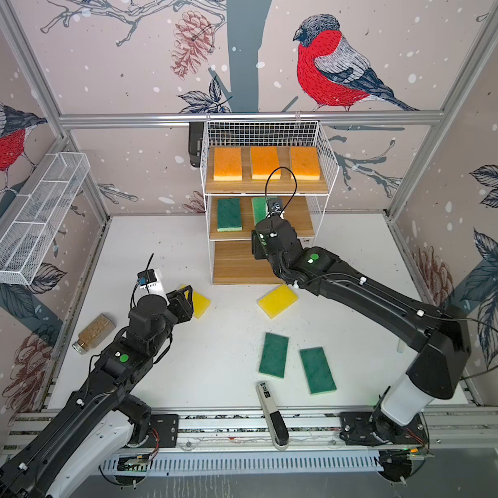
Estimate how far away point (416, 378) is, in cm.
47.6
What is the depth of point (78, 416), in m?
0.473
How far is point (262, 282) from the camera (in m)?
1.015
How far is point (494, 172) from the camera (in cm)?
76.1
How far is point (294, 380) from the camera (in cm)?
82.8
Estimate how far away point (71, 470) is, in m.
0.506
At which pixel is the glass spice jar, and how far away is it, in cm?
(99, 329), 87.8 cm
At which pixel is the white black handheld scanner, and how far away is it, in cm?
(279, 434), 69.2 cm
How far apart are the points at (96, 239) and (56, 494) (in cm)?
89.9
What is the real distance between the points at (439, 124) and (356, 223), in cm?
41.9
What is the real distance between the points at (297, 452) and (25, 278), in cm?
73.8
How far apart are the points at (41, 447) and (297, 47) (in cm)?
102.4
